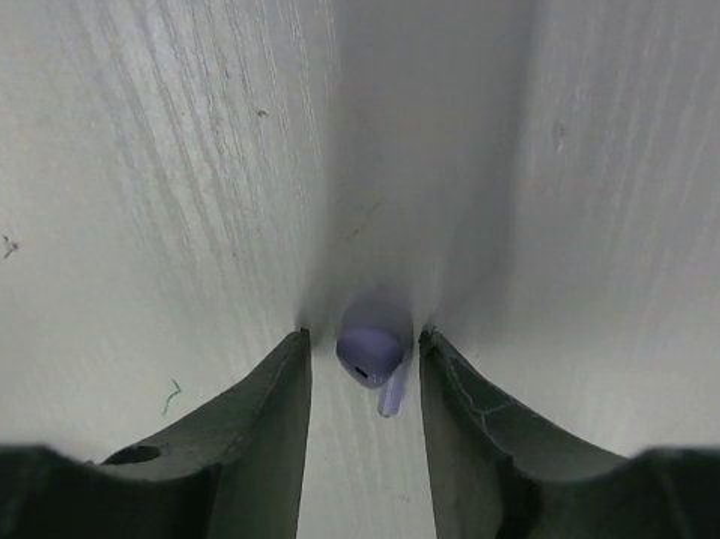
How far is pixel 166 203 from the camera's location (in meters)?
0.131

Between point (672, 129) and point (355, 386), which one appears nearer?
point (672, 129)

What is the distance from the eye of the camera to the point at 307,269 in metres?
0.140

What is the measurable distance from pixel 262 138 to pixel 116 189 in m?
0.035

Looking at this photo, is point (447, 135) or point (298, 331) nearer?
point (447, 135)

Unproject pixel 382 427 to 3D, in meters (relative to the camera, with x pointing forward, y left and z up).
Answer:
(0.174, -0.007, -0.047)

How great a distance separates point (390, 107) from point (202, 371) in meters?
0.091

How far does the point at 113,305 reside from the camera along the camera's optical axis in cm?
14.9

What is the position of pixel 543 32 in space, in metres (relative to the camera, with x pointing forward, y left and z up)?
(0.106, -0.033, 0.043)

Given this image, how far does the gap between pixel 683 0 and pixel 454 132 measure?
0.046 meters

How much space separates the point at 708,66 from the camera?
0.108 metres

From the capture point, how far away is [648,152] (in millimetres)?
119

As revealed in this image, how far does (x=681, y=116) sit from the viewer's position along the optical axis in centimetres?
11.4

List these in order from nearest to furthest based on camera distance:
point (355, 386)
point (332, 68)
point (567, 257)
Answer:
point (332, 68), point (567, 257), point (355, 386)

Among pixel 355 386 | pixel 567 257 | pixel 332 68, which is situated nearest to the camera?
pixel 332 68

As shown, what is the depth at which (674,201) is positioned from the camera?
4.95 inches

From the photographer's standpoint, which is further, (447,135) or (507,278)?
(507,278)

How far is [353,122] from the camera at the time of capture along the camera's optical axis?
118 mm

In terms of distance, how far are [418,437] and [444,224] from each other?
0.075m

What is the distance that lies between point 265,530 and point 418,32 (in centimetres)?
8.8

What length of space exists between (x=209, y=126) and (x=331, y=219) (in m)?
0.032

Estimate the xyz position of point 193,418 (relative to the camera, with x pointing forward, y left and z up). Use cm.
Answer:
(9.2, 2.6, -2.3)

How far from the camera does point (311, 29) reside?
4.23 inches
